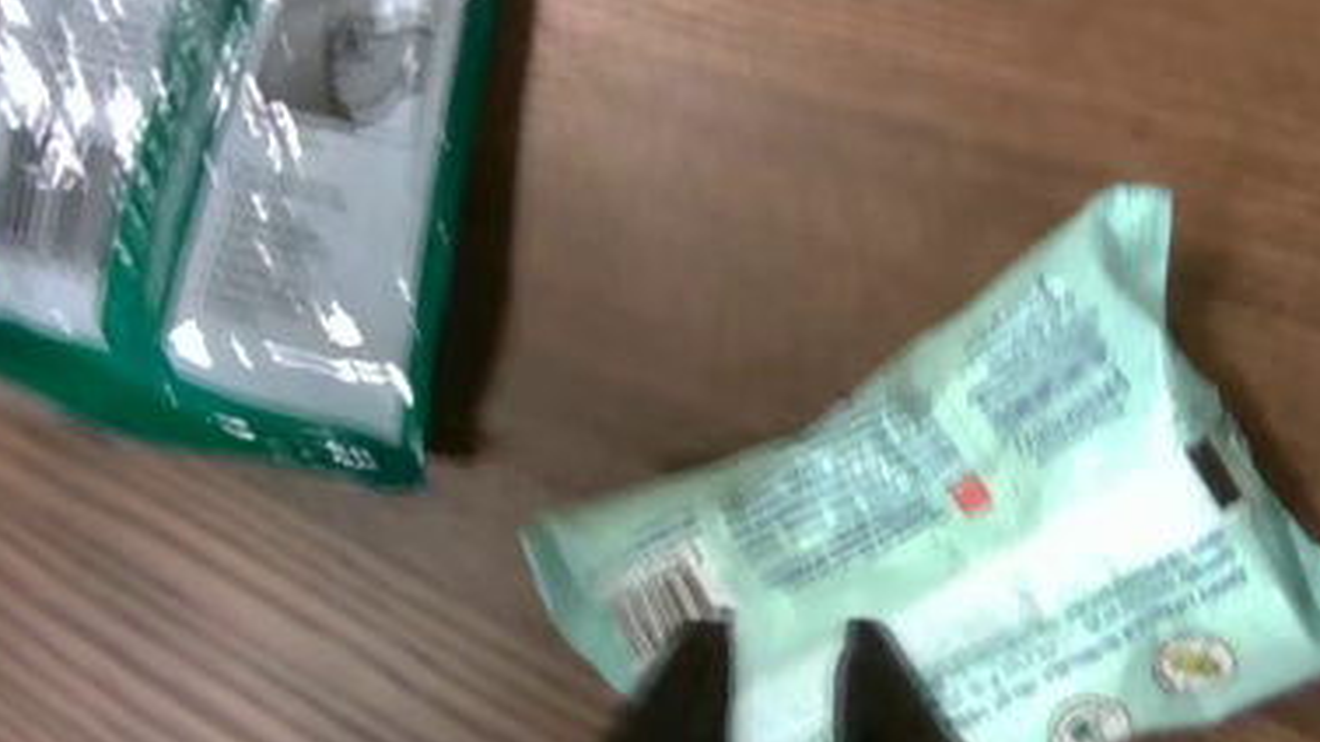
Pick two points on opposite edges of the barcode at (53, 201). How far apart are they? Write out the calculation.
Actual span: about 2.8 cm
Opposite edges: (42, 260), (65, 140)
Span in the image = sqrt((65 - 42)^2 + (260 - 140)^2) = 122 px
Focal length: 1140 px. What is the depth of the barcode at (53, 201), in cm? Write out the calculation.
Depth = focal length * actual span / span in the image = 1140 * 2.8 / 122 = 26.2 cm
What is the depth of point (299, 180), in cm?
23.7
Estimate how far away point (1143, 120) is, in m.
0.199
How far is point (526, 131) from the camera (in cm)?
23.6
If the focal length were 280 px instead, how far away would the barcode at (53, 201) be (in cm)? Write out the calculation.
Depth = focal length * actual span / span in the image = 280 * 2.8 / 122 = 6.4 cm
